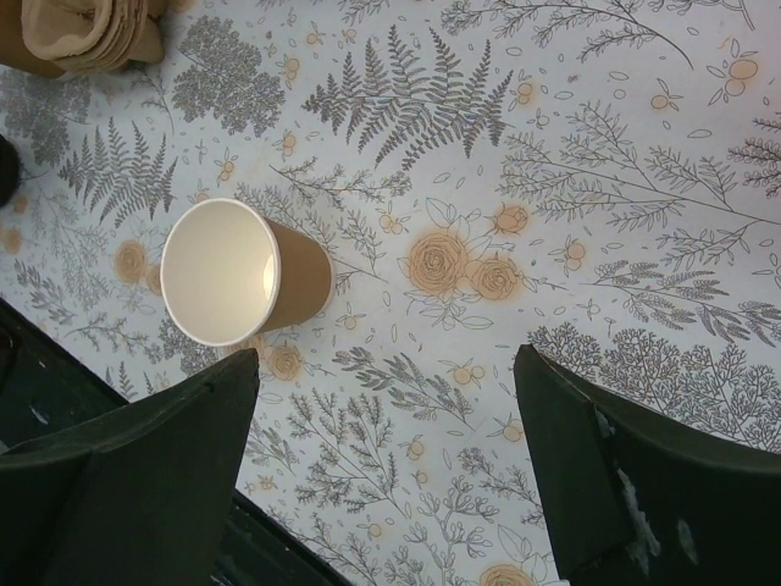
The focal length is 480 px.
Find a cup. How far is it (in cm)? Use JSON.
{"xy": [242, 275], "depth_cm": 35.1}
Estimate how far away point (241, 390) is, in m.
0.132
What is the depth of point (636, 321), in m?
0.280
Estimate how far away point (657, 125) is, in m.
0.277
